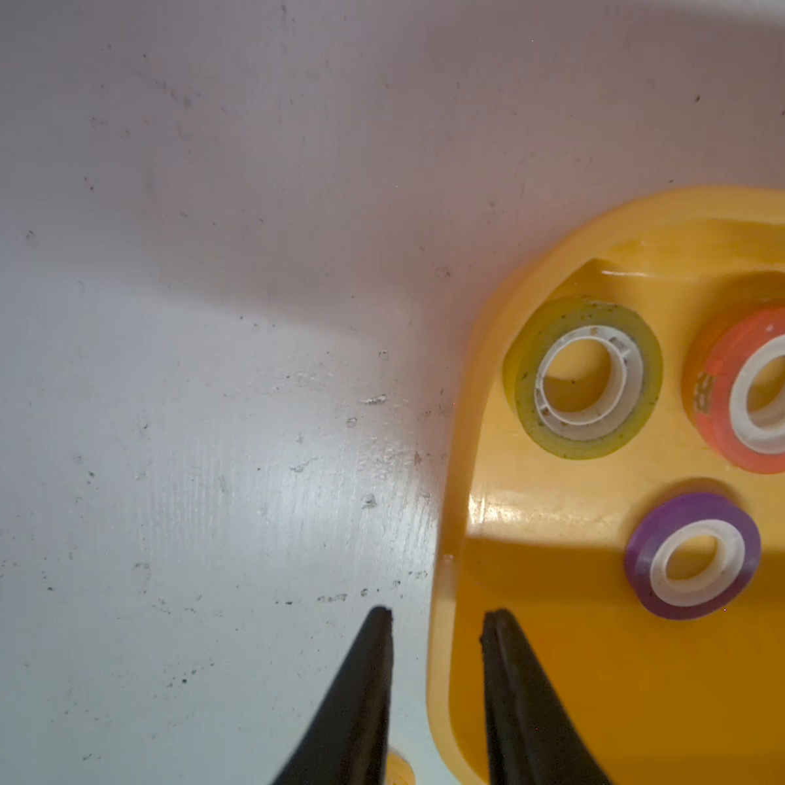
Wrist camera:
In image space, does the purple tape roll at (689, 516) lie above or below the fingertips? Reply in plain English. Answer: In the photo, the purple tape roll at (689, 516) is above the fingertips.
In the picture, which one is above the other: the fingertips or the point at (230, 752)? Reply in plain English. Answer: In the picture, the fingertips are above the point at (230, 752).
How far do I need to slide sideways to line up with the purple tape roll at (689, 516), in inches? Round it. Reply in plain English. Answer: The sideways correction needed to align the end effector with the purple tape roll at (689, 516) is 4in to the right.
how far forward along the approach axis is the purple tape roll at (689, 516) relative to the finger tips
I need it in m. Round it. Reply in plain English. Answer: Depth-wise, along the approach, the purple tape roll at (689, 516) lies in front of the fingers by 0.07m.
